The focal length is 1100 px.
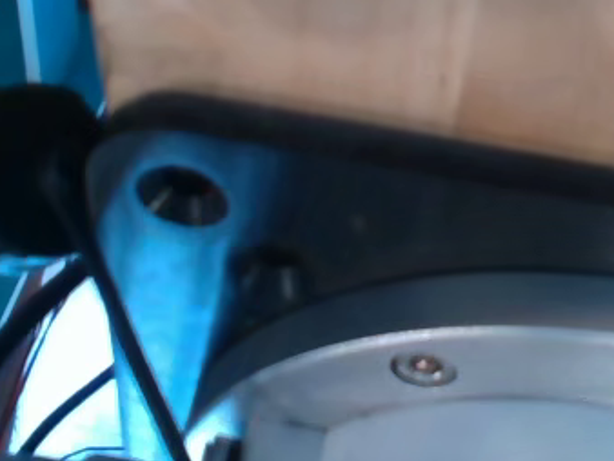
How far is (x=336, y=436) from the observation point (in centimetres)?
15.9

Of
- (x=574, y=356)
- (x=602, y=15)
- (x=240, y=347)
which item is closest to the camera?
(x=602, y=15)

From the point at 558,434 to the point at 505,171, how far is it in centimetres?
3.8

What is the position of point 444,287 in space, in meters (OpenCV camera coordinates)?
(0.018, 0.007, 0.142)

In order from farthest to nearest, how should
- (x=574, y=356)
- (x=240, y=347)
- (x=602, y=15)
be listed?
(x=240, y=347)
(x=574, y=356)
(x=602, y=15)

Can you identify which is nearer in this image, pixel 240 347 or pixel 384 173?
pixel 384 173

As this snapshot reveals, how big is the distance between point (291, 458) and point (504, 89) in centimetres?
6.3

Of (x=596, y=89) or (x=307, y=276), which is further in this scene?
(x=307, y=276)

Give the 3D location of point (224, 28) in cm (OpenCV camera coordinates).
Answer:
(-1.0, -2.3, 12.7)

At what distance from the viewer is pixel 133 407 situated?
181mm

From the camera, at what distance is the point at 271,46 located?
12.8 cm

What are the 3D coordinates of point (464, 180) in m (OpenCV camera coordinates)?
(0.019, -0.006, 0.131)

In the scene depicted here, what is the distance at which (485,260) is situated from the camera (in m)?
0.14

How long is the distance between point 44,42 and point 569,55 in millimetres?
769

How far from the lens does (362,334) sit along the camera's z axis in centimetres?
14.4

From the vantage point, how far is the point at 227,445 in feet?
0.53

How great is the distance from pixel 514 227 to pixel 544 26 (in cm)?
2.8

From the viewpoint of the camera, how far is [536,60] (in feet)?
0.40

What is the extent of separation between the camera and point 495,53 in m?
0.12

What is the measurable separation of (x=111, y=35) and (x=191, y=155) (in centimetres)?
1.7

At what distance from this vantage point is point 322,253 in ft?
0.48

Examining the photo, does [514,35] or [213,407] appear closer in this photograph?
[514,35]
